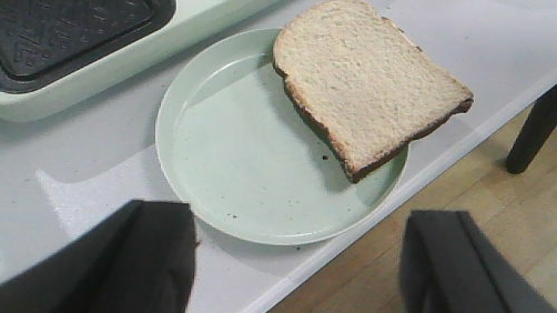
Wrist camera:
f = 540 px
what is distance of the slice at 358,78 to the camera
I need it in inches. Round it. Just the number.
16
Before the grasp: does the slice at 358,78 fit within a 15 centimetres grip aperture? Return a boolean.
True
